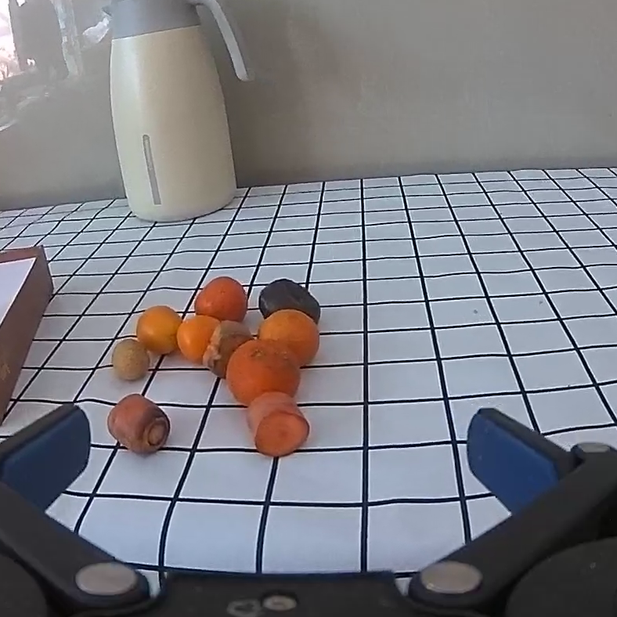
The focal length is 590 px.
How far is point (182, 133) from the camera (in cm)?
62.1
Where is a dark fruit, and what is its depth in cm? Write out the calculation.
Position in the image: (288, 301)
Edge pixels: (258, 296), (319, 303)
Apparent size = sqrt((319 - 258)^2 + (303 - 296)^2) = 61 px
Real size ≈ 4.3 cm
Depth = focal length * real size / apparent size = 590 * 4.3 / 61 = 41.6 cm
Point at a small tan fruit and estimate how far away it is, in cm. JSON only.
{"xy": [131, 358], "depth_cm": 37.2}
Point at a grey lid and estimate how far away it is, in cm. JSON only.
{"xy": [152, 12], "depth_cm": 57.0}
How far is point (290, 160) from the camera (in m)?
0.750
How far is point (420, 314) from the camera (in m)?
0.418
